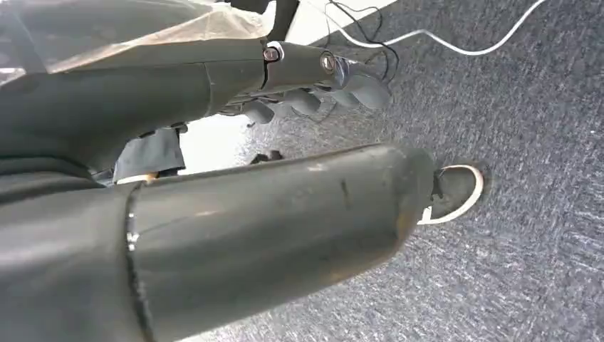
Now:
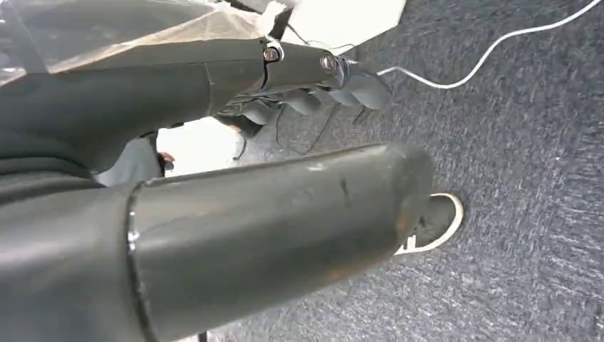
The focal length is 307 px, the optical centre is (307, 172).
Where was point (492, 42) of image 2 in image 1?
[530, 5]
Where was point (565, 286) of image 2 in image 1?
[586, 263]
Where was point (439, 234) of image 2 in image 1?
[456, 206]
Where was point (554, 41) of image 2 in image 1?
[602, 3]
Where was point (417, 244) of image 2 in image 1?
[433, 216]
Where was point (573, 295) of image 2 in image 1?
[594, 273]
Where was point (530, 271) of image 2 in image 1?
[550, 247]
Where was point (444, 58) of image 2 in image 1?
[475, 23]
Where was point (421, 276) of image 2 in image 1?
[434, 248]
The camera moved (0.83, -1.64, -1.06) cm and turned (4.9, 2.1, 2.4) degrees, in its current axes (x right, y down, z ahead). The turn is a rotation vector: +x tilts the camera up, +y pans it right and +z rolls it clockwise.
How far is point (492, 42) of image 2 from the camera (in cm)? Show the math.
Same point in image 1: (530, 5)
Lens distortion: small
Corrected for the turn = (530, 5) rotated by (-4.9, -2.1, -2.4) degrees = (498, 33)
Disparity in y = 33 - 42 = -9 px, too small to triangulate
Depth: about 61.9 cm
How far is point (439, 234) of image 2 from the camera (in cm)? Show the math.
Same point in image 1: (456, 206)
Lens distortion: small
Corrected for the turn = (456, 206) rotated by (-4.9, -2.1, -2.4) degrees = (446, 226)
Disparity in y = 226 - 234 = -8 px, too small to triangulate
Depth: about 56.1 cm
